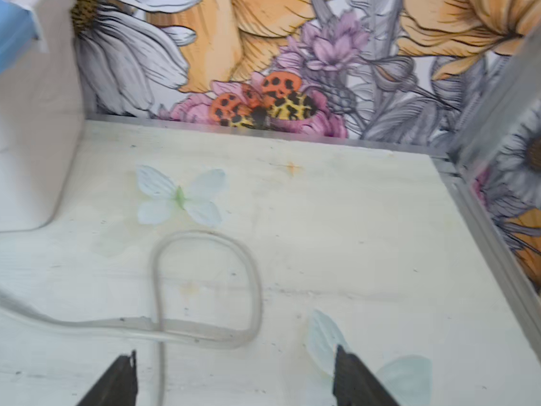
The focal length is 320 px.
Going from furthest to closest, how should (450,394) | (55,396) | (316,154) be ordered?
(316,154) > (450,394) > (55,396)

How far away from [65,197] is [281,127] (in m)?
0.312

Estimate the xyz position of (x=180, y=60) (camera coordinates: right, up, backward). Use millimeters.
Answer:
(-121, 176, -409)

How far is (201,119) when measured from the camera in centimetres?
47.5

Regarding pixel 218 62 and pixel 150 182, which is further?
pixel 218 62

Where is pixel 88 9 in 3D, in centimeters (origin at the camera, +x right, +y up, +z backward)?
(-22.0, 21.8, -35.6)

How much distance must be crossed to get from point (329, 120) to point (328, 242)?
21.1cm

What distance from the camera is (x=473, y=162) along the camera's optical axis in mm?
525

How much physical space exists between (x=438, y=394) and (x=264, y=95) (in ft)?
1.201

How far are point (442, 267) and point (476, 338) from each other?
0.069 meters

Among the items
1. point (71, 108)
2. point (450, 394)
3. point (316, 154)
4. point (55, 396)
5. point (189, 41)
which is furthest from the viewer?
point (316, 154)

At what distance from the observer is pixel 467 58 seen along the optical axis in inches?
17.40

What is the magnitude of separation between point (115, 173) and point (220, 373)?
0.779 ft

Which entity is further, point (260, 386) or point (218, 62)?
point (218, 62)

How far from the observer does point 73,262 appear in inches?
11.38

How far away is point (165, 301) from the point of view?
286 mm

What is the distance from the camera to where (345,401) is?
0.089m

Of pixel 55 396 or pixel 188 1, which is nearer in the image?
pixel 55 396

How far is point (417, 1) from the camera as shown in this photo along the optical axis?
38.7cm

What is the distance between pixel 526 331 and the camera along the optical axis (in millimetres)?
357

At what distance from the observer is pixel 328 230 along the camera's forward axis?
37.4cm

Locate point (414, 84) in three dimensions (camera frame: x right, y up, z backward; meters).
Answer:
(0.199, 0.156, -0.469)

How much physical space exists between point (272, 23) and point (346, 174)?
0.203 m
